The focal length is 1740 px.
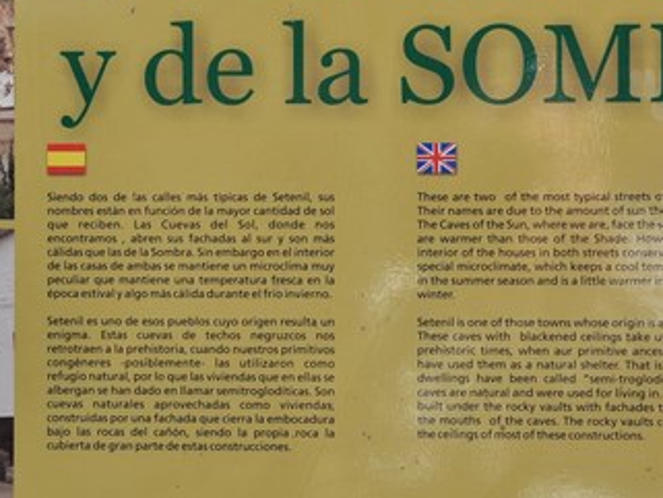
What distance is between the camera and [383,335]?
10.5 feet

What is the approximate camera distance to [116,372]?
3.24 m

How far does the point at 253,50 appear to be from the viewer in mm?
3227

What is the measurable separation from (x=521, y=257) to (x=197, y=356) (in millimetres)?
623

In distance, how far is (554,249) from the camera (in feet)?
10.5

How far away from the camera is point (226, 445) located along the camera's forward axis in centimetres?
322

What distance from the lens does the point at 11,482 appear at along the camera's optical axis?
326 cm

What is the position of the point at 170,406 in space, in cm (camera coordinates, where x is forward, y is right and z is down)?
(323, -30, 29)

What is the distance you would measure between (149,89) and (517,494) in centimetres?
101

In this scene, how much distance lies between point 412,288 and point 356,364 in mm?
173

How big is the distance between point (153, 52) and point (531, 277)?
2.67 ft

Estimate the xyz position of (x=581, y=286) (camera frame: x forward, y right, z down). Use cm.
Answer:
(319, 46, 7)

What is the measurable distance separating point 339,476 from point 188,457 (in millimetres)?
280

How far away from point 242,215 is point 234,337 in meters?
0.22

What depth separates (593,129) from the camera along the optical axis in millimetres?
3178

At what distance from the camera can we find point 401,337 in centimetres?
320

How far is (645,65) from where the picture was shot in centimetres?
318

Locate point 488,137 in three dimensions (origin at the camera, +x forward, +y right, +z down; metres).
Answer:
(3.19, 0.29, -0.21)
